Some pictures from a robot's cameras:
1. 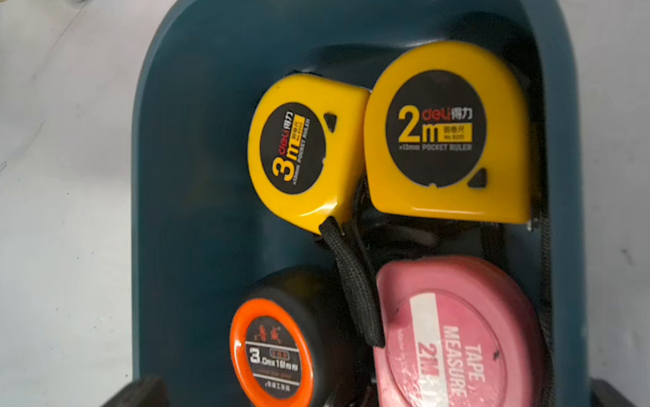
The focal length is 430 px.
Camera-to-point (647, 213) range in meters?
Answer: approximately 0.120m
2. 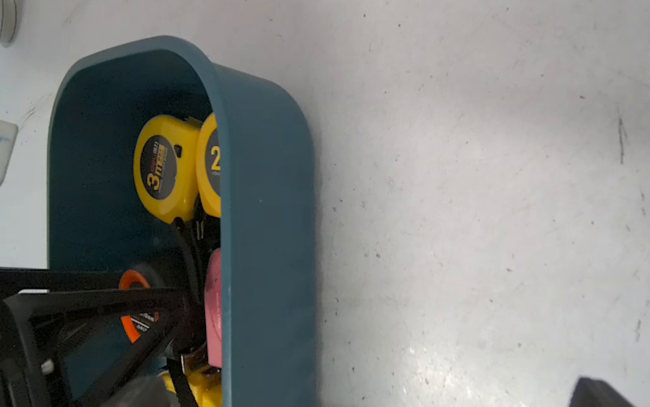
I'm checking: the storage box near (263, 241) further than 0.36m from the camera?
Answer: no
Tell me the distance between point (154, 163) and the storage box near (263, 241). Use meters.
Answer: approximately 0.114m
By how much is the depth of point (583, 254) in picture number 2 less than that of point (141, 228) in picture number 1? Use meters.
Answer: 0.038m
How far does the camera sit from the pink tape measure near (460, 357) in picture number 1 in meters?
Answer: approximately 0.130m
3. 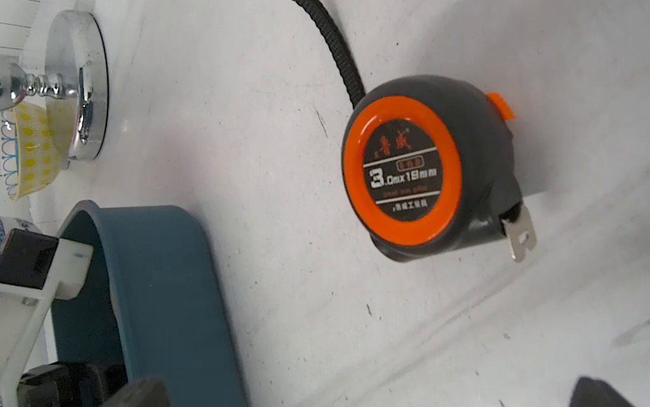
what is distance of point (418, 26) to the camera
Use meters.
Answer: approximately 0.160m
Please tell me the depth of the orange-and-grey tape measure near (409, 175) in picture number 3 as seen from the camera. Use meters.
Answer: approximately 0.130m
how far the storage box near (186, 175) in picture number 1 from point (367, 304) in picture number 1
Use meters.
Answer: approximately 0.095m
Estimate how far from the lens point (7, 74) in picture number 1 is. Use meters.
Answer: approximately 0.473m
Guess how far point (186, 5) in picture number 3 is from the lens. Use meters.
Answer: approximately 0.299m
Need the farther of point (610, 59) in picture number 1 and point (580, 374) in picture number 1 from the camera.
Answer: point (610, 59) in picture number 1
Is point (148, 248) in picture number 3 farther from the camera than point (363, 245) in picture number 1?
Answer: yes
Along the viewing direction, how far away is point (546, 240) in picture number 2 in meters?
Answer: approximately 0.150m
